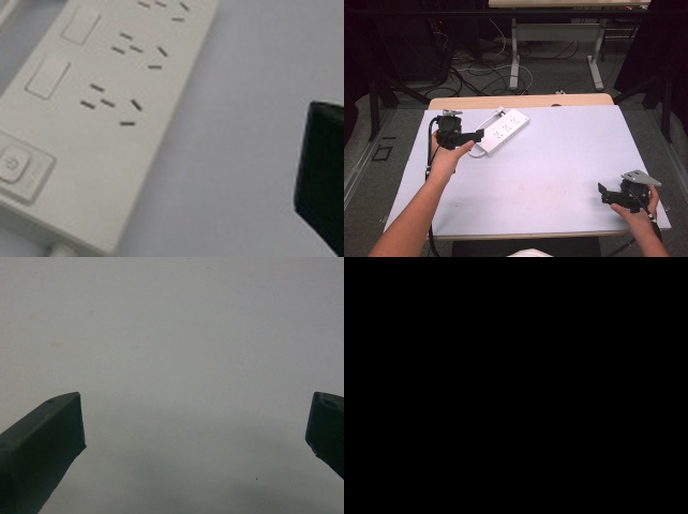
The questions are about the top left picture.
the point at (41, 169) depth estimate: 9.1 inches
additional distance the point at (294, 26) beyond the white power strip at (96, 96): 4.6 inches
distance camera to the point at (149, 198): 10.6 inches
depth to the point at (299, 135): 12.8 inches
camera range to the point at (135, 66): 11.2 inches
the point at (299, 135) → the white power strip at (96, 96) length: 5.3 inches
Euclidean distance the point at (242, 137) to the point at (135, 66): 3.1 inches
